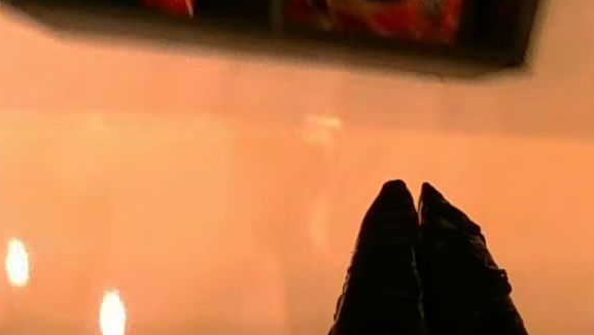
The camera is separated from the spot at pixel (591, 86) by 0.258 m.
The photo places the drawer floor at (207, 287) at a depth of 0.376 m.
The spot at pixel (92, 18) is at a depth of 0.208 m.
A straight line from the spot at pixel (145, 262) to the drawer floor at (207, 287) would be 0.036 m long.
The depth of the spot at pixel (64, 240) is 0.372 m.
